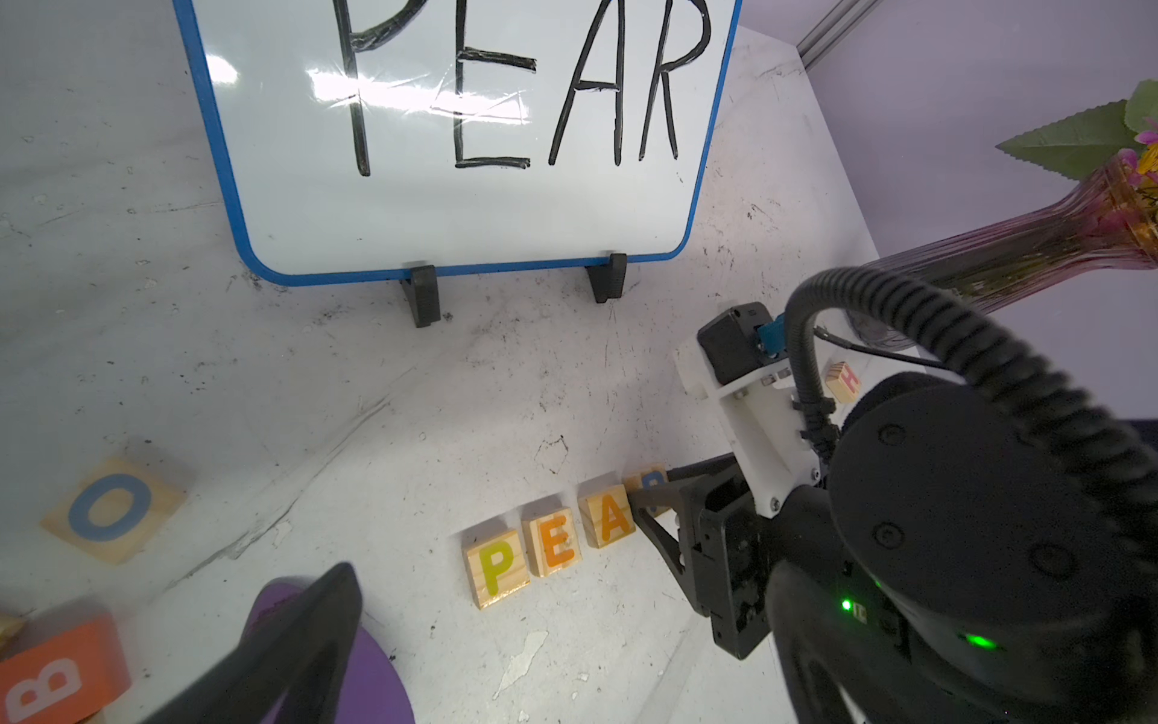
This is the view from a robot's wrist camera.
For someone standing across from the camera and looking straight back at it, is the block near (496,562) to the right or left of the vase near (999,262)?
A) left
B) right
B)

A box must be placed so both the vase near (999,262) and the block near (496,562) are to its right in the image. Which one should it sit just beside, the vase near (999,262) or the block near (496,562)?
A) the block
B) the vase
A)

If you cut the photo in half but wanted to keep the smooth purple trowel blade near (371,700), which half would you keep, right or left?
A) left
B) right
A)

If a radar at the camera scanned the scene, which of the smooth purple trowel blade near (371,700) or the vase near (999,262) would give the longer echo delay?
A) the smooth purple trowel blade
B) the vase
B)

